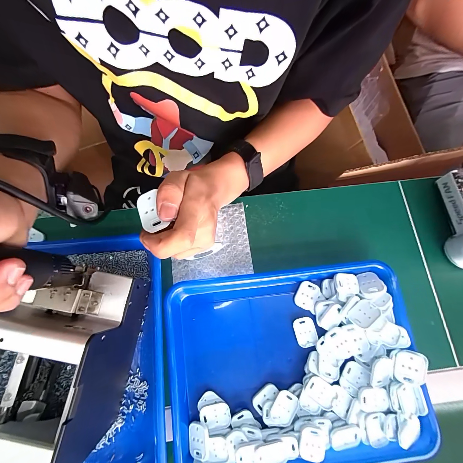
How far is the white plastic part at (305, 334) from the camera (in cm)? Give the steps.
Edge pixels: (301, 317), (309, 347)
Actual size: about 4.5 cm
Size in pixels = sqrt((309 - 301)^2 + (347 - 317)^2) = 31 px
Focal length: about 230 px
Distance from the camera = focal length * actual size / size in pixels = 230 * 4.5 / 31 = 33.4 cm
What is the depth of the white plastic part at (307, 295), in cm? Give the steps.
Edge pixels: (315, 284), (303, 309)
Actual size: about 4.2 cm
Size in pixels = sqrt((315 - 303)^2 + (309 - 284)^2) = 28 px
Distance from the camera = focal length * actual size / size in pixels = 230 * 4.2 / 28 = 34.5 cm
